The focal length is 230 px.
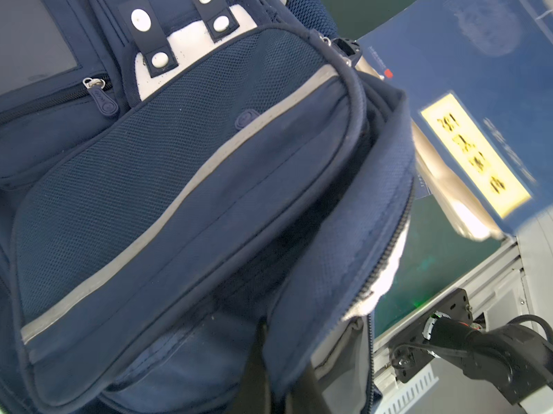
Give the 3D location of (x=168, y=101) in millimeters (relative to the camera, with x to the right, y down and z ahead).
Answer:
(-66, -60, 139)

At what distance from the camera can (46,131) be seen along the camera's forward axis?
0.500 ft

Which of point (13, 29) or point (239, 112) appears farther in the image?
point (13, 29)

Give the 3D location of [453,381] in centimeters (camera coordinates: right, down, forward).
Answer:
(32.9, 30.3, 44.2)

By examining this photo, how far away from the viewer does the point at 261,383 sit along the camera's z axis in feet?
0.205

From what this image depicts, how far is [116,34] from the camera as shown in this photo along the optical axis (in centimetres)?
16.4

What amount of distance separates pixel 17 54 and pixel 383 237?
0.238 meters

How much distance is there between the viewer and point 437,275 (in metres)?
0.434

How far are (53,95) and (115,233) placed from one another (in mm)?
103

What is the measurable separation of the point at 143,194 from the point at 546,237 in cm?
71.8

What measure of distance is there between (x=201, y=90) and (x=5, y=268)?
0.161m

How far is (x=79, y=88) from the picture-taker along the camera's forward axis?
158 mm

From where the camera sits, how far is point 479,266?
477mm

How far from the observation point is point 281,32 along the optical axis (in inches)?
4.32

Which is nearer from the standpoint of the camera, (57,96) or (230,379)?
(230,379)

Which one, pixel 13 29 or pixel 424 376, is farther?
pixel 424 376

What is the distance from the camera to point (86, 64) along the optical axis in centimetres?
15.9

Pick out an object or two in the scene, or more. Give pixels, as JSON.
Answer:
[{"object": "student bag", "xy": [167, 200]}]
